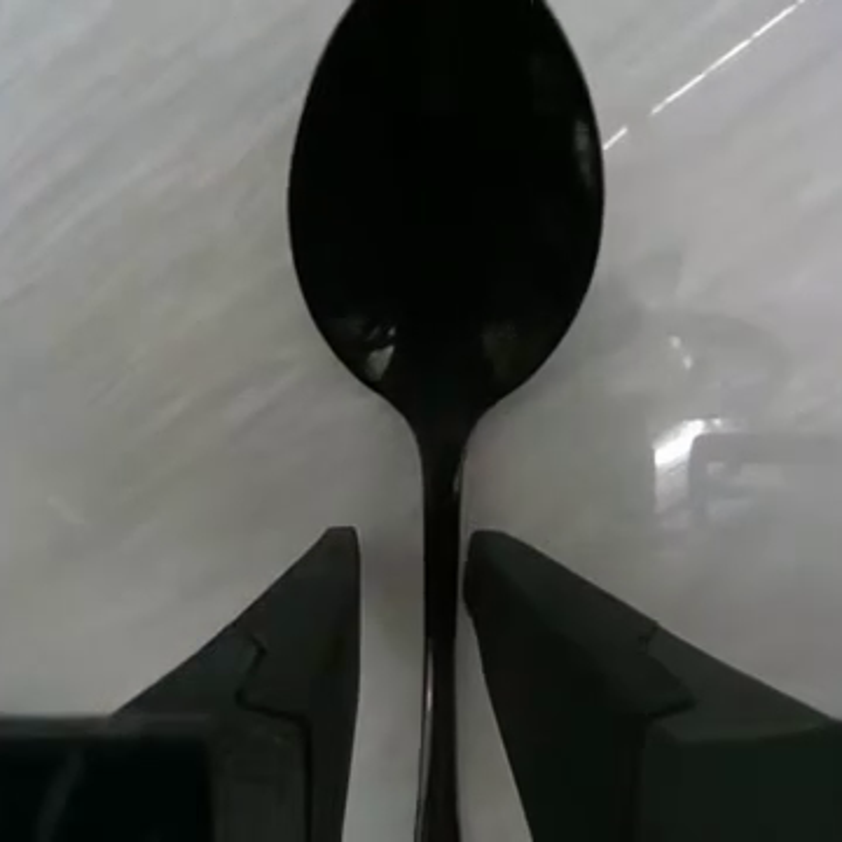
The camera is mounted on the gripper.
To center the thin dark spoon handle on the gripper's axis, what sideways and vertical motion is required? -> 1 mm right; 22 mm down
